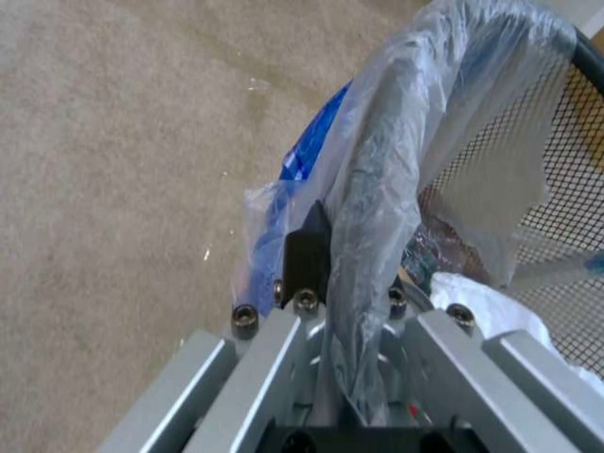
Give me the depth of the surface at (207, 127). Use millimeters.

approximately 578 millimetres

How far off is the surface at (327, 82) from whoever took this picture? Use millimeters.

approximately 754 millimetres

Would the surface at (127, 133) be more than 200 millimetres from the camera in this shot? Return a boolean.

true

